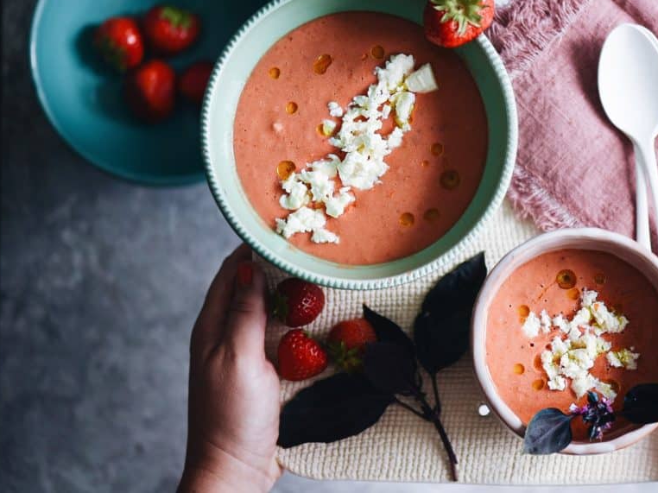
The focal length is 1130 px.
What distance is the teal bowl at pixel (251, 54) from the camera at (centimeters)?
The camera is 63.4 centimeters from the teal bowl at pixel (251, 54).
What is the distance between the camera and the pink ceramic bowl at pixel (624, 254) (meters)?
I'd estimate 0.646 meters.
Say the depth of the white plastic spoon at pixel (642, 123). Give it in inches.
Roughly 27.5 inches.
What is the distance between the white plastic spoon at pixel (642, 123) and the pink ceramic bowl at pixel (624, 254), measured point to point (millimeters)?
That's roughly 97 millimeters.
